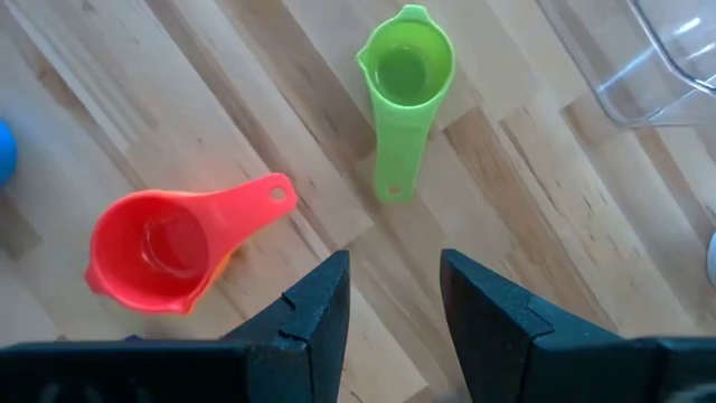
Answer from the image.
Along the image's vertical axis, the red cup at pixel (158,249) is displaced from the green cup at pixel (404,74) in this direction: down.
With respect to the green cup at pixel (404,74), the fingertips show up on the left side of the frame.
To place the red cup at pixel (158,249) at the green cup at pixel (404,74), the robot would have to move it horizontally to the right in the image.
